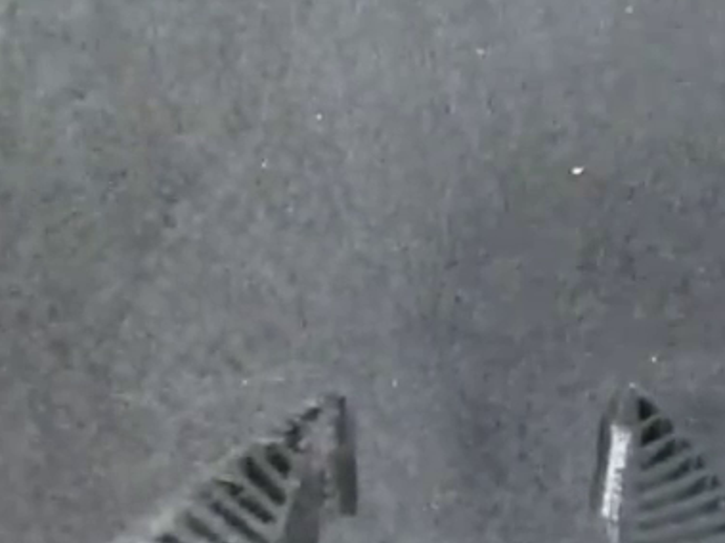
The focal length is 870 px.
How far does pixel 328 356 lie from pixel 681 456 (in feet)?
0.199

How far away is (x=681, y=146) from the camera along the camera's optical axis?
0.441ft

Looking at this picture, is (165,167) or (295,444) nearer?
(295,444)

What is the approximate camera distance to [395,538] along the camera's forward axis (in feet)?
0.485

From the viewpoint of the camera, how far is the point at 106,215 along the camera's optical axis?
15.0cm

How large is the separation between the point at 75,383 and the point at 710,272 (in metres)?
0.108

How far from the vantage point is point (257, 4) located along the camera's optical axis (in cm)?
14.2

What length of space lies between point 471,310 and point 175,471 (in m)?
0.059

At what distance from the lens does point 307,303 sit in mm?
146

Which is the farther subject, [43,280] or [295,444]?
[43,280]

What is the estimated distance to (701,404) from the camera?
13.7 cm

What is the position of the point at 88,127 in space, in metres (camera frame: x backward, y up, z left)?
(-0.148, 0.024, 0.045)

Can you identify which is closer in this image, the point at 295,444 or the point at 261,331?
the point at 295,444

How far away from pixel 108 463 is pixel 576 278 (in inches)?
3.42

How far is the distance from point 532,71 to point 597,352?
0.152 feet

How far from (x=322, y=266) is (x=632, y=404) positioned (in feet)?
0.181

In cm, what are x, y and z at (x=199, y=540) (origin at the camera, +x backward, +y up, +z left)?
(-9.7, -3.0, 1.8)

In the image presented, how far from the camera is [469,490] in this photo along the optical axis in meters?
0.145

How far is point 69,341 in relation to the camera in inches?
6.02

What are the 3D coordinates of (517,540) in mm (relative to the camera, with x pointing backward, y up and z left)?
(-145, -46, -26)

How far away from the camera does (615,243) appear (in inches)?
5.41
